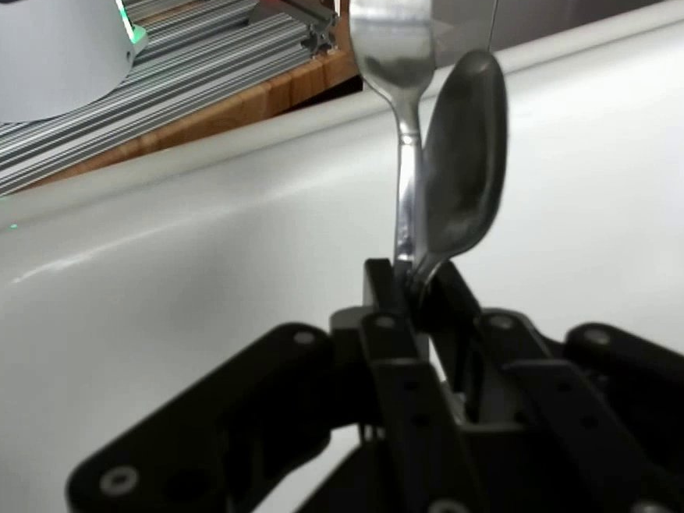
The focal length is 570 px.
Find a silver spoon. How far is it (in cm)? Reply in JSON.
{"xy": [465, 151], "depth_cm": 14.7}
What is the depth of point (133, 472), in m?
0.085
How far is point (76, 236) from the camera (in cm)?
27.3
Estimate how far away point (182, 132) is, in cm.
49.8
